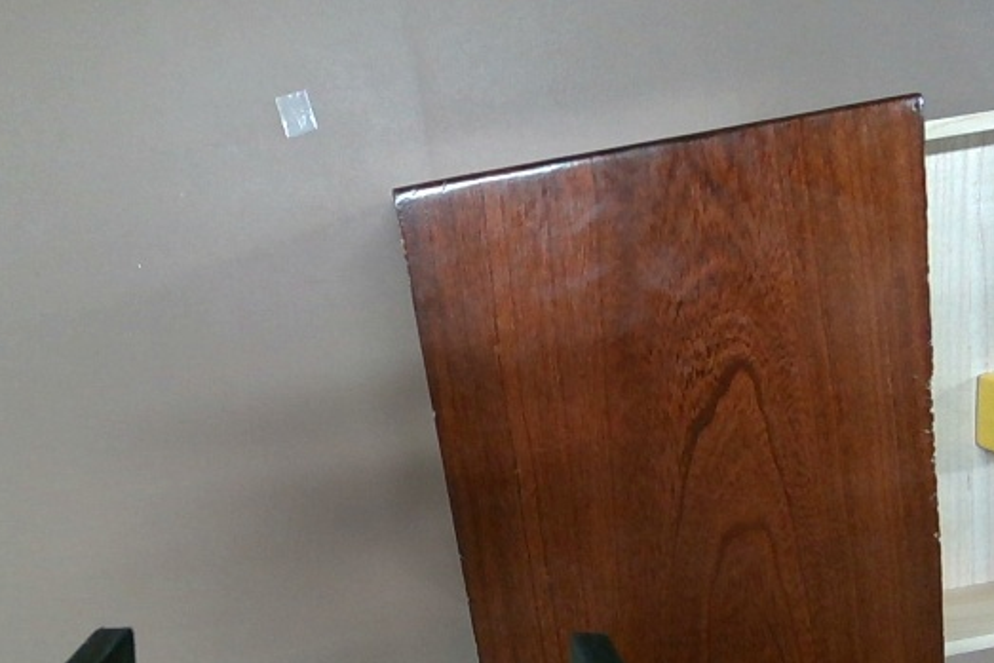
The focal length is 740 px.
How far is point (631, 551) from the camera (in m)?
0.39
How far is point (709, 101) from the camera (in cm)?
54.4
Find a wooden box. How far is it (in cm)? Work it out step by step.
Location: (679, 441)
Opposite edges: (448, 491), (929, 405)
Apparent size = √((929 − 448)² + (491 − 405)²) = 489 px
Real size ≈ 25.1 cm
Depth = focal length × real size ÷ apparent size = 740 × 25.1 ÷ 489 = 38.0 cm
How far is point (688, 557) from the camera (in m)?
0.39
